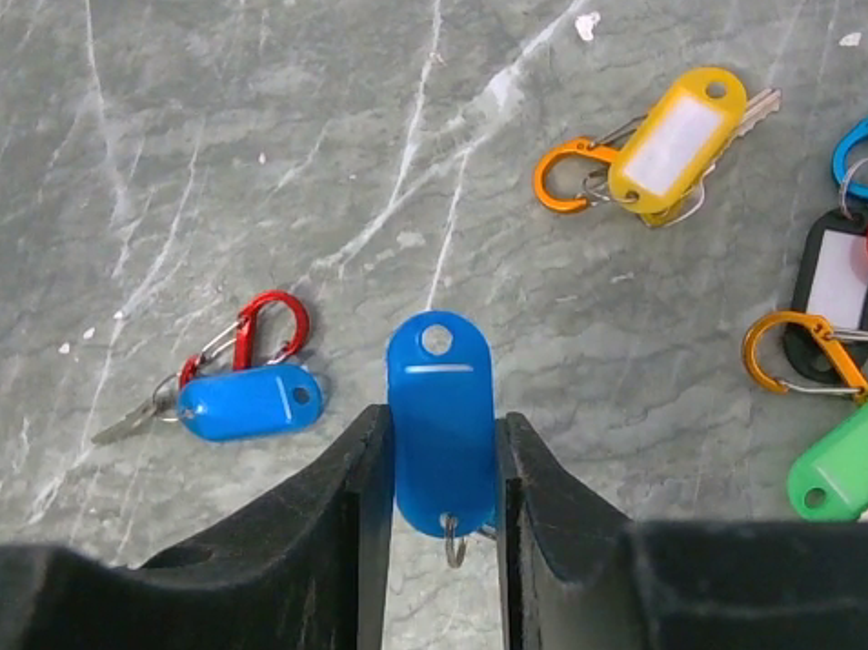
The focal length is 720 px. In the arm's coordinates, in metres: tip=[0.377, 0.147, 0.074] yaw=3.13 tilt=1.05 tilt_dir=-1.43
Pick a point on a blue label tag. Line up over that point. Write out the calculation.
Blue label tag: pixel (435, 357)
Going straight down, the gripper lands at: (460, 419)
Gap right in the picture: about -0.003 m
Gap up in the picture: about 0.013 m
Picture right, in the arm's axes = (cos(yaw), sin(yaw)) = (cos(3.13), sin(3.13)) = (-1.000, 0.012)
Picture up, in the arm's axes = (-sin(yaw), cos(yaw)) = (-0.012, -1.000)
Move = gap right * picture right + gap up * picture up = -0.003 * (-1.000, 0.012) + 0.013 * (-0.012, -1.000) = (0.003, -0.013) m
Target = tip + move = (0.377, 0.147) + (0.003, -0.013) = (0.380, 0.134) m
Length of the move = sqrt(0.003^2 + (-0.013)^2) = 0.013 m
Lined up before moving (within 0.02 m)? 0.013 < 0.02, so yes
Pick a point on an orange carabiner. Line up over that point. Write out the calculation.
Orange carabiner: pixel (859, 390)
Going straight down, the gripper lands at: (460, 419)
Gap right in the picture: about 0.092 m
Gap up in the picture: about 0.010 m
Picture right, in the arm's axes = (cos(yaw), sin(yaw)) = (cos(3.13), sin(3.13)) = (-1.000, 0.012)
Picture up, in the arm's axes = (-sin(yaw), cos(yaw)) = (-0.012, -1.000)
Move = gap right * picture right + gap up * picture up = 0.092 * (-1.000, 0.012) + 0.010 * (-0.012, -1.000) = (-0.092, -0.009) m
Target = tip + move = (0.377, 0.147) + (-0.092, -0.009) = (0.285, 0.138) m
Length of the move = sqrt((-0.092)^2 + (-0.009)^2) = 0.092 m
Lined up before moving (within 0.02 m)? 0.092 >= 0.02, so no
